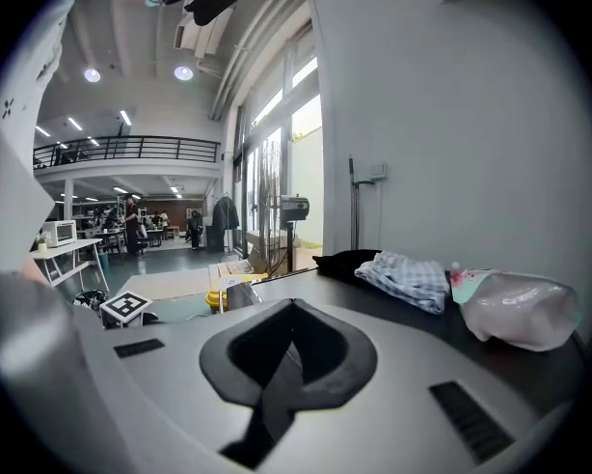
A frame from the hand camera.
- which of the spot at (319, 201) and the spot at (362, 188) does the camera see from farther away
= spot at (319, 201)
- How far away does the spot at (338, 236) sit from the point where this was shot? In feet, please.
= 3.0
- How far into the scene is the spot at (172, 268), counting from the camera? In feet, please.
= 8.1
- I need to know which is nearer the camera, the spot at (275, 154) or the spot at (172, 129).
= spot at (275, 154)
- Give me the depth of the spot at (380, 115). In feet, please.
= 1.9
